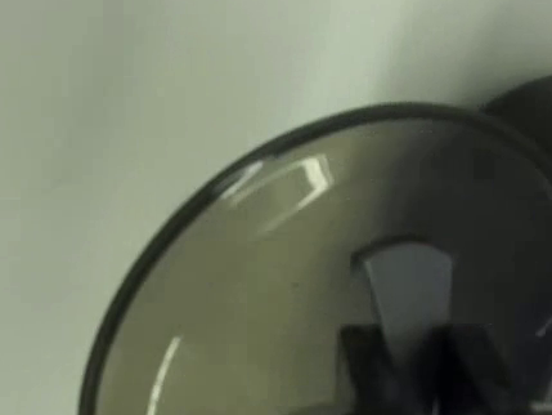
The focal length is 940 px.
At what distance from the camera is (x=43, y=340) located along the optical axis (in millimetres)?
311

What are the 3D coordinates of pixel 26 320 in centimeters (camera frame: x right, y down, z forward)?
(-8.3, 3.7, 30.7)

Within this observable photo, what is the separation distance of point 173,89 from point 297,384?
0.440 feet

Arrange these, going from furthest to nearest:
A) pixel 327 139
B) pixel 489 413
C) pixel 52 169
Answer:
pixel 52 169 > pixel 327 139 > pixel 489 413

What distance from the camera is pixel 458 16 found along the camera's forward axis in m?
0.308

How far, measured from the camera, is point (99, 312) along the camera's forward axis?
312mm

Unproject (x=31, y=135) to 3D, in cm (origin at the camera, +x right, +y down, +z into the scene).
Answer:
(-7.4, -2.1, 28.5)

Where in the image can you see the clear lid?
[238,322]

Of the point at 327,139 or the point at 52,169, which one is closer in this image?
the point at 327,139

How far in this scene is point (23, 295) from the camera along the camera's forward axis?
0.303 metres

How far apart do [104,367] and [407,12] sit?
0.578 ft

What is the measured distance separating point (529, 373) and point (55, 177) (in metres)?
0.159

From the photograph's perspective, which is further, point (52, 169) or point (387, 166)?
point (52, 169)

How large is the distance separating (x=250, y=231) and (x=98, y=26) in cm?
13.4

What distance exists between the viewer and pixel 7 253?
0.296 m

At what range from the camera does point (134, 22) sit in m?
0.281

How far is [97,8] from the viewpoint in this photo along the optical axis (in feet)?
0.908

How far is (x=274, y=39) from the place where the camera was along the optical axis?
0.295 metres
